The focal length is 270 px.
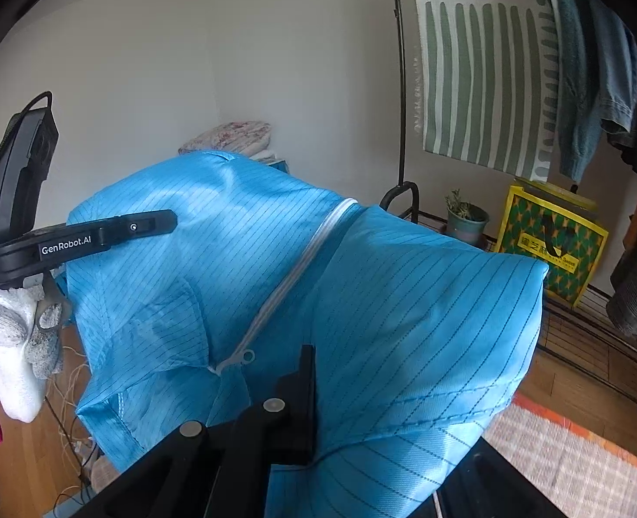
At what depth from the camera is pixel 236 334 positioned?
0.17 metres

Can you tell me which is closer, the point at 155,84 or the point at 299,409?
the point at 299,409

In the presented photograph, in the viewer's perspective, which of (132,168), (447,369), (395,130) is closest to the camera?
(447,369)

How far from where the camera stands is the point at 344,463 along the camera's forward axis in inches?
2.28

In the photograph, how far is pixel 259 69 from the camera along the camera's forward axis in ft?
5.08

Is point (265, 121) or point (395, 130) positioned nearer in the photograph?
point (395, 130)

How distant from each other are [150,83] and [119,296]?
2333 mm

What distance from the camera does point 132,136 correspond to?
5.223ft

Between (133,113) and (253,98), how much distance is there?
1.00 m

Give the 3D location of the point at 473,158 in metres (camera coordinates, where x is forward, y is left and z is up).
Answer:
(0.675, -0.468, 0.317)

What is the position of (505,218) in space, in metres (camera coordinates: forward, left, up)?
(0.635, -0.543, 0.129)

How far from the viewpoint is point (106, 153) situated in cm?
146.6

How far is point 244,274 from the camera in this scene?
18.3 cm

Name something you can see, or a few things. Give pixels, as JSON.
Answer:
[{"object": "white knit glove", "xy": [7, 351]}, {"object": "white zipper", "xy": [290, 280]}]

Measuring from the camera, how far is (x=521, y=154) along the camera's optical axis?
1.798 feet

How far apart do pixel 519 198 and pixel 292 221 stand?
0.71 meters

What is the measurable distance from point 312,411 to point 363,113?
1469 millimetres

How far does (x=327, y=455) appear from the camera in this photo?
2.49 inches
